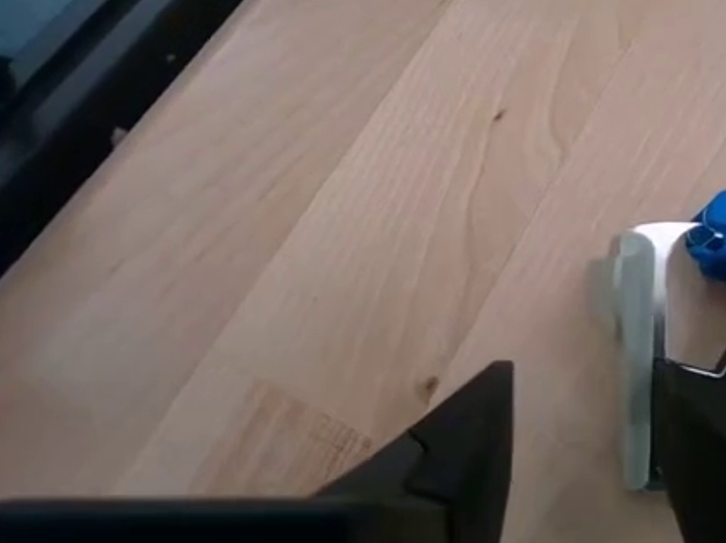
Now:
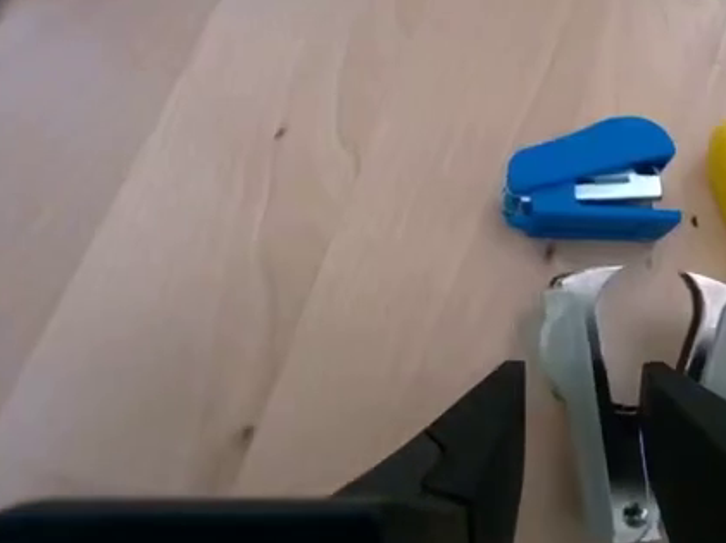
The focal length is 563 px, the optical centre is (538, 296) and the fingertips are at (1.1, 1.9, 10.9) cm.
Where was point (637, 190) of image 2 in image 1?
out of view
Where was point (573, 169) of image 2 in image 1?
out of view
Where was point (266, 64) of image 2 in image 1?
[496, 50]
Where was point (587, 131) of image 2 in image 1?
out of view
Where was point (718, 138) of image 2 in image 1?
out of view
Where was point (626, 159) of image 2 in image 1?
out of view
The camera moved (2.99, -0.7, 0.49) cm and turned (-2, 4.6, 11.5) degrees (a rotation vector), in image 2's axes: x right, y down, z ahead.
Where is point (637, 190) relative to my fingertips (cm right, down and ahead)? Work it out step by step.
Same point in image 1: out of view, so can't triangulate
Depth ≈ 12.2 cm
Right of the camera = (x - centre x) × depth / focal length = (637 - 538) × 12.2 / 563 = 2.1 cm
Down from the camera = (y - centre y) × depth / focal length = (190 - 296) × 12.2 / 563 = -2.3 cm
From the fingertips = (right, down, depth) - fingertips = (2.1, -2.3, 12.2) - (1.1, 1.9, 10.9) = (1.0, -4.2, 1.3) cm
Would closing now pinch that exact spot? no
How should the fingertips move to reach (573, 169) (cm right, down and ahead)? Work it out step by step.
Same point in image 1: out of view, so can't triangulate
Depth ≈ 11.9 cm
Right of the camera = (x - centre x) × depth / focal length = (573 - 538) × 11.9 / 563 = 0.7 cm
Down from the camera = (y - centre y) × depth / focal length = (169 - 296) × 11.9 / 563 = -2.7 cm
From the fingertips = (right, down, depth) - fingertips = (0.7, -2.7, 11.9) - (1.1, 1.9, 10.9) = (-0.4, -4.6, 1.0) cm
Would closing now pinch that exact spot? no
